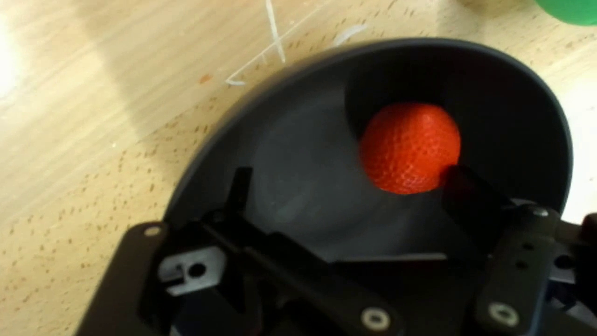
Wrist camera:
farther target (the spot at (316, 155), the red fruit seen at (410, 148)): the spot at (316, 155)
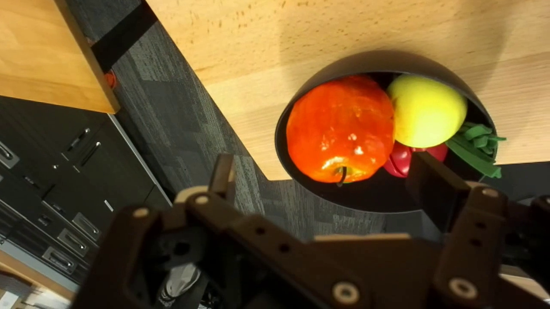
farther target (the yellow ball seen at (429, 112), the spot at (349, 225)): the spot at (349, 225)
